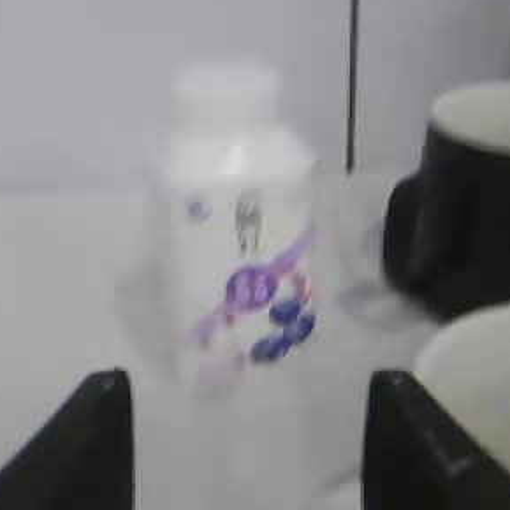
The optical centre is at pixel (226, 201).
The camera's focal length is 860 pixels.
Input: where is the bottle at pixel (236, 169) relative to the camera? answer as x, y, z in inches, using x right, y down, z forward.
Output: (0.1, -0.4, 11.5)
